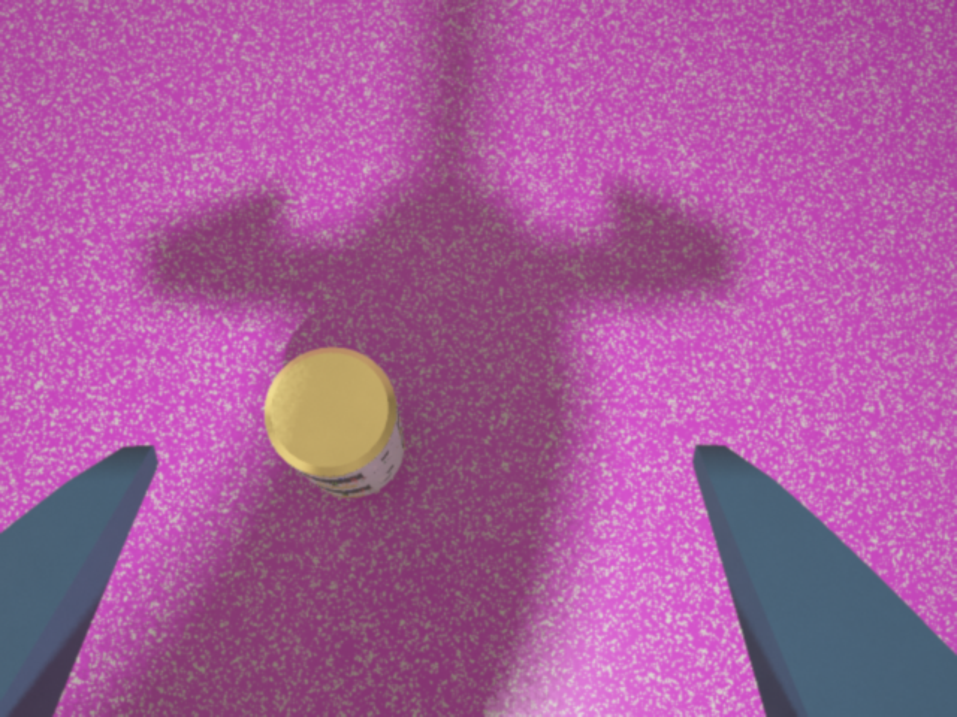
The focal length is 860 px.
Counting only the direction the gripper points, the can is ahead of the jaw tips by 8 inches.
The along-axis distance from the fingertips to the spot at (416, 592) works out to 9 inches.
To line the gripper up with the can, it needs to move 2 inches to the left.
For the fingers to line up with the spot at (416, 592), the hand should shift 1 inch to the left.
To center on the spot at (693, 283), the arm must translate right.
